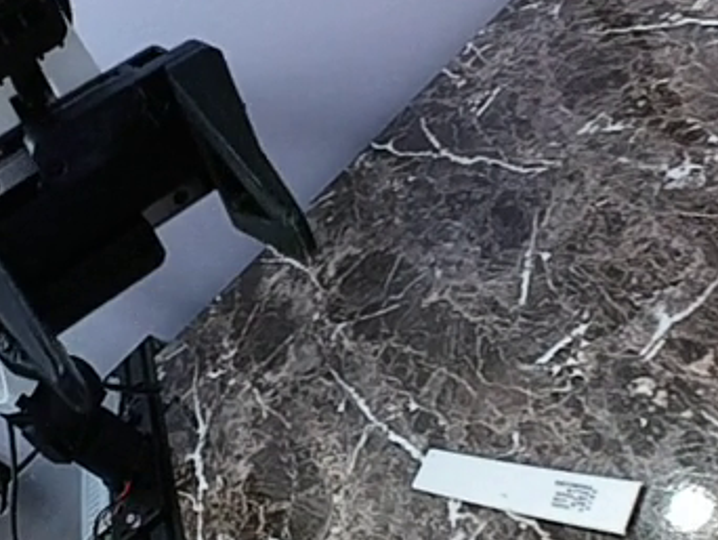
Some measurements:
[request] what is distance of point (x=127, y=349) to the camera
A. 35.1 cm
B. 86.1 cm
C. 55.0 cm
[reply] B. 86.1 cm
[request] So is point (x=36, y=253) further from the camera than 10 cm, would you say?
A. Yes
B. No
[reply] A. Yes
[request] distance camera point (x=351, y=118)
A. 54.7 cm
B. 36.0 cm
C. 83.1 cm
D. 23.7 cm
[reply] C. 83.1 cm
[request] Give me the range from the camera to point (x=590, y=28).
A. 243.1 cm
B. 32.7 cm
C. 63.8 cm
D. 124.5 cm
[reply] C. 63.8 cm
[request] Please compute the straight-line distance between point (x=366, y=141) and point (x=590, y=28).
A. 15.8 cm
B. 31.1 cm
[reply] B. 31.1 cm
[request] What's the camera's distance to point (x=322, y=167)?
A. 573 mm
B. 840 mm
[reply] B. 840 mm
